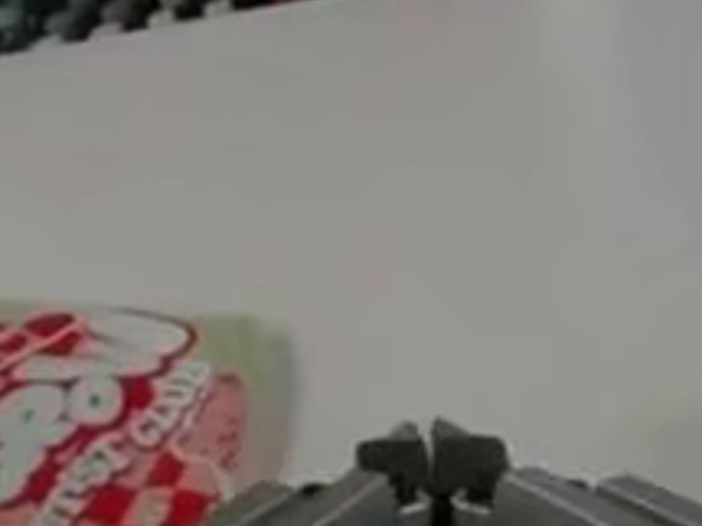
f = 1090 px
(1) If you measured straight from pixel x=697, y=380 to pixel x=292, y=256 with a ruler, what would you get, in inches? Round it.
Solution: 6
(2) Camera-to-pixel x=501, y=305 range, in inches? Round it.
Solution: 14
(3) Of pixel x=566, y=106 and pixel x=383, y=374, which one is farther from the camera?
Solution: pixel x=566, y=106
